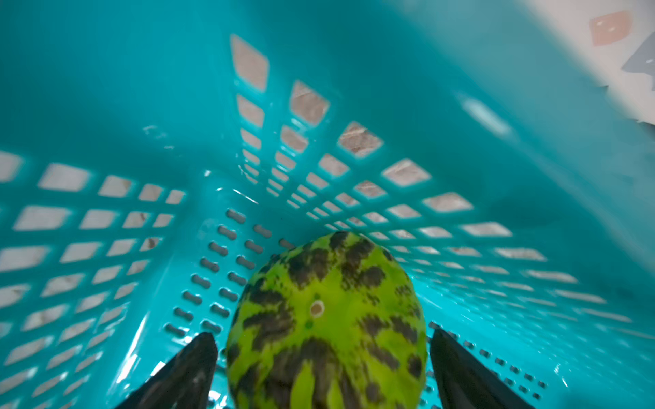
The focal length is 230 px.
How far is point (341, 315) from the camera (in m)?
0.076
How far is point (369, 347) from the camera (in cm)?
7.1
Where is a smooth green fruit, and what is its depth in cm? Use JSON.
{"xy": [326, 339], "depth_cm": 7.2}
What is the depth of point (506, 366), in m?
0.159
